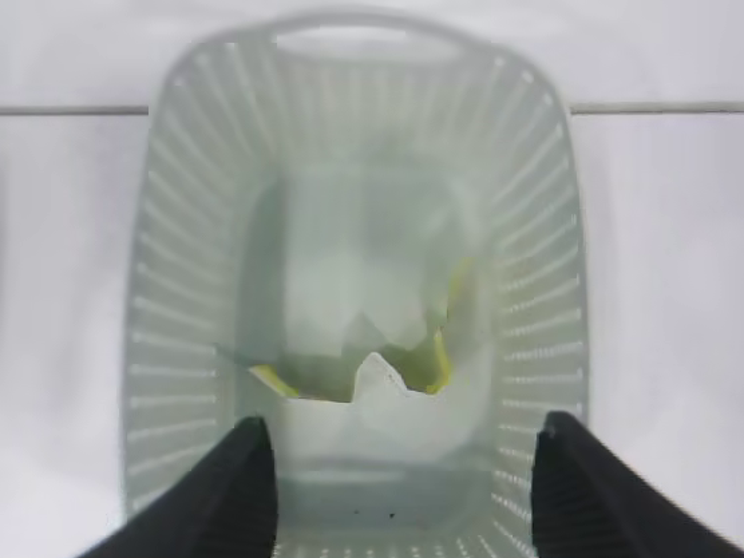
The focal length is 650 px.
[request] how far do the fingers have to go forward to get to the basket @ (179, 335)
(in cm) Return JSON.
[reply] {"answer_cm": 13.4}
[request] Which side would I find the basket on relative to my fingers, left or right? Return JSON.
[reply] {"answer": "left"}
